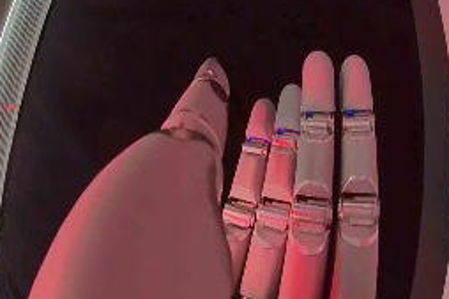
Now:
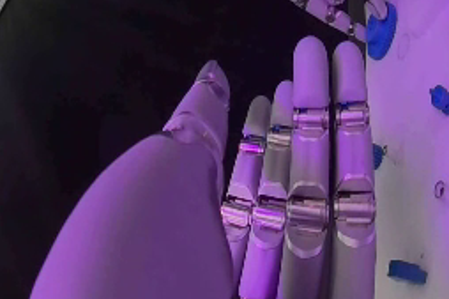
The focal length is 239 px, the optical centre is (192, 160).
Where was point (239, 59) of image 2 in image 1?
[288, 25]
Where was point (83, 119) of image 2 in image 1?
[139, 131]
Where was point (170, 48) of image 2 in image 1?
[214, 34]
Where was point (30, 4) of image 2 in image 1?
[62, 34]
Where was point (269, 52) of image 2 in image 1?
[318, 9]
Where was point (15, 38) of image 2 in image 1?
[53, 71]
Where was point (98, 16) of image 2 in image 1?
[131, 25]
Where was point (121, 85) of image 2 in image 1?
[170, 87]
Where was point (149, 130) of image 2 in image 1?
hidden
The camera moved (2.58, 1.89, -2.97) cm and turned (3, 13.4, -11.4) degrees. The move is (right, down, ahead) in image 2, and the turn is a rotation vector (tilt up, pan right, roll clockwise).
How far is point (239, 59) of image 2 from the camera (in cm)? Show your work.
Match in image 1: (288, 25)
Lens distortion: too large to triangulate
Depth ≈ 60.2 cm
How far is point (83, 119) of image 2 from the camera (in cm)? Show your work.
Match in image 1: (139, 131)
Lens distortion: too large to triangulate
Depth ≈ 65.7 cm
